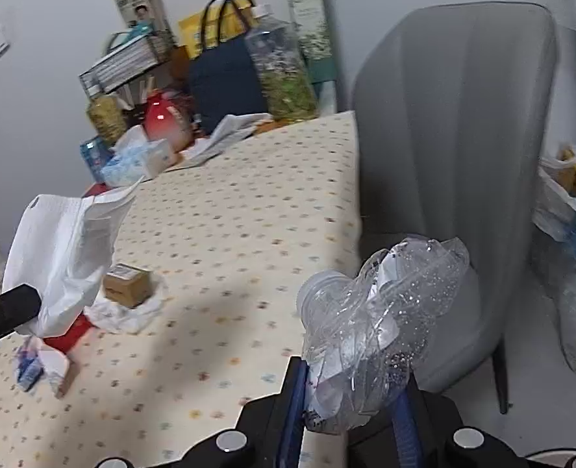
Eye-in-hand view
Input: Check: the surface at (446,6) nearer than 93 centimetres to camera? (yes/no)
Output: yes
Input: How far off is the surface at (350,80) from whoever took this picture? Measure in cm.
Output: 105.4
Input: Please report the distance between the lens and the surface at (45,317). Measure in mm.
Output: 176
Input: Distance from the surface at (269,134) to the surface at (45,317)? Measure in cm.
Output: 53.9
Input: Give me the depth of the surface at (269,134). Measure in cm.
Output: 66.4
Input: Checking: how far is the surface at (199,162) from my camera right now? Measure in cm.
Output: 69.1
